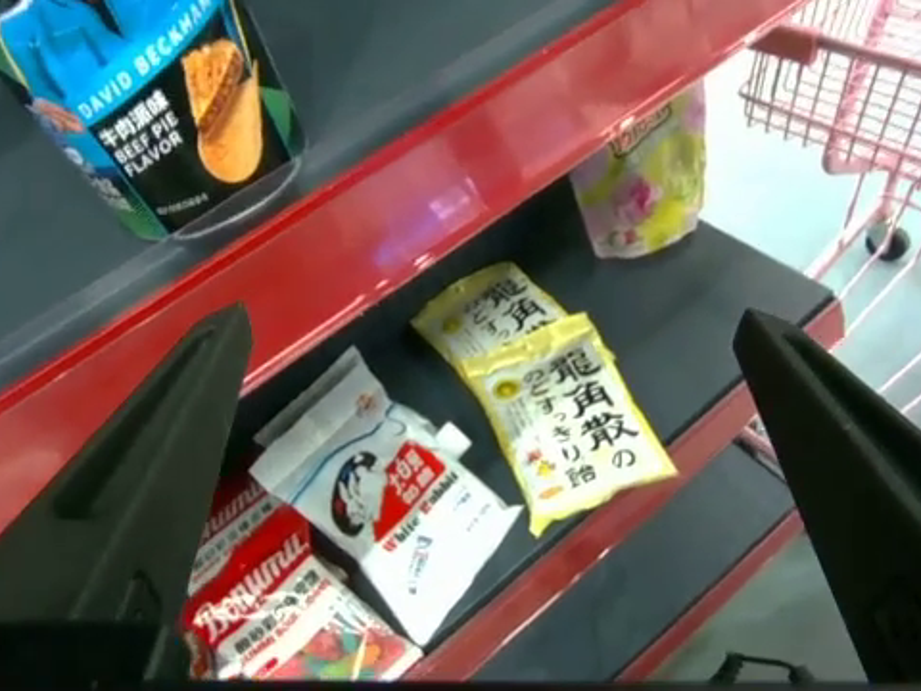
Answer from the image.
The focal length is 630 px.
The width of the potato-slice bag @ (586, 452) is 125 millimeters.
